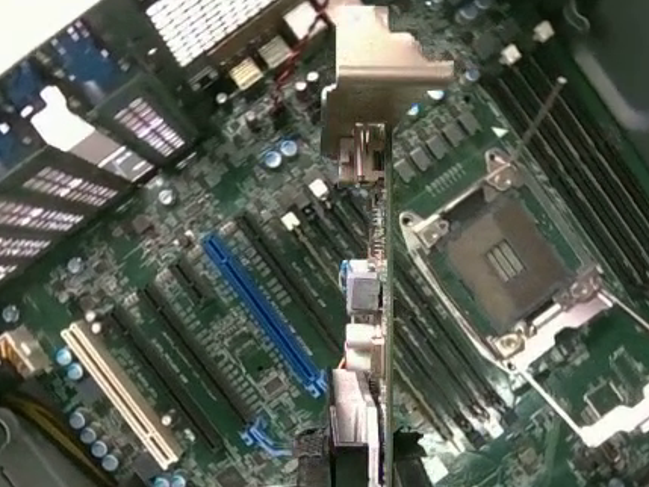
farther one between the open CPU socket located at (x=507, y=263) and the gpu located at (x=362, y=365) - the open CPU socket
the surface at (x=218, y=455) distance from lens - 30.1 centimeters
depth to the surface at (x=220, y=443) - 29.5 centimeters
the surface at (x=601, y=292) depth value - 29.9 centimeters
